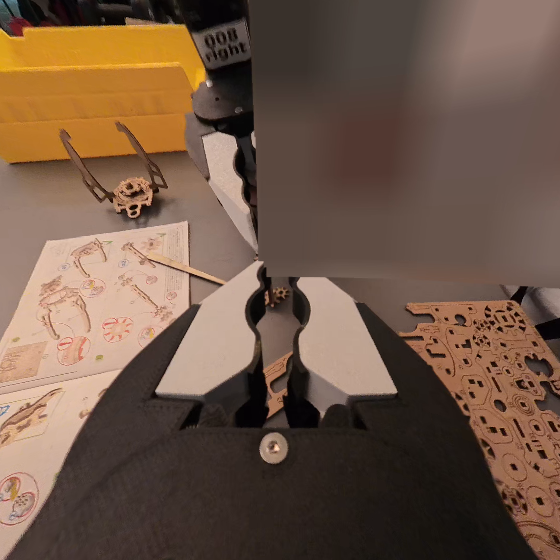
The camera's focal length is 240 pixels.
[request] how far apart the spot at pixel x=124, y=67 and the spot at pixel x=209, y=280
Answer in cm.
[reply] 26.5 centimeters.
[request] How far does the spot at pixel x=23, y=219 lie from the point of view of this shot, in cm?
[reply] 27.5 centimeters.
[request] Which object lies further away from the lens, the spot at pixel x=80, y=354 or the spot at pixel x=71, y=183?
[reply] The spot at pixel x=71, y=183.
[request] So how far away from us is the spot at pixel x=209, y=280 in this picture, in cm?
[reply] 23.0 centimeters.
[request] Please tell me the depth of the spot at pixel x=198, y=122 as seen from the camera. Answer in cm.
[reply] 19.2 centimeters.
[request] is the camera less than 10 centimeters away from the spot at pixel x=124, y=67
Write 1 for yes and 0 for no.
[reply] 0
